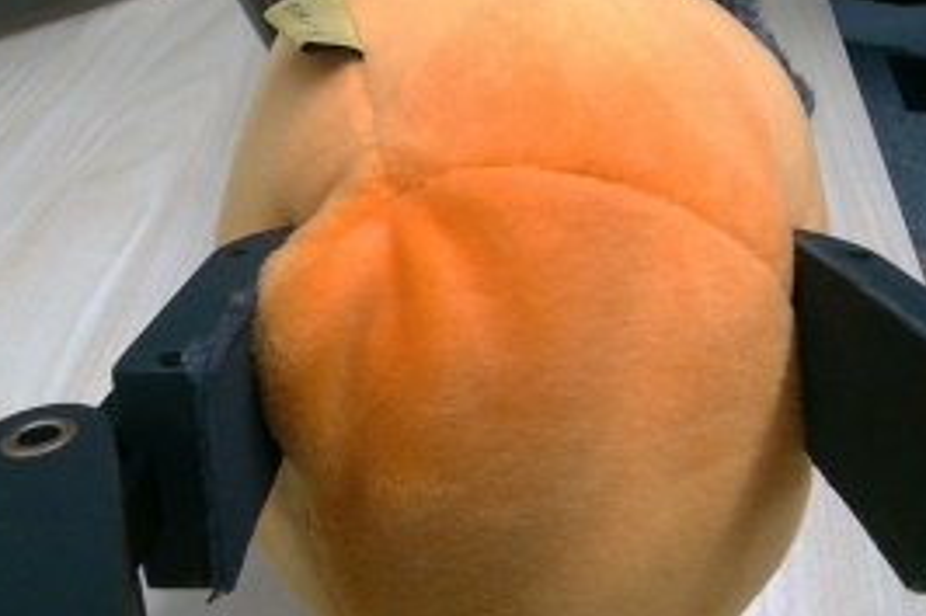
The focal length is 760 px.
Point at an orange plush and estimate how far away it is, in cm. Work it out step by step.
Pixel: (537, 172)
Endpoints: (262, 280), (791, 280)
Size in pixels = 791 − 262 = 529 px
Real size ≈ 6.0 cm
Depth = focal length × real size ÷ size in pixels = 760 × 6.0 ÷ 529 = 8.6 cm
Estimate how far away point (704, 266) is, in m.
0.080
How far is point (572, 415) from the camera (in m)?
0.075
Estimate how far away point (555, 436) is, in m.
0.074
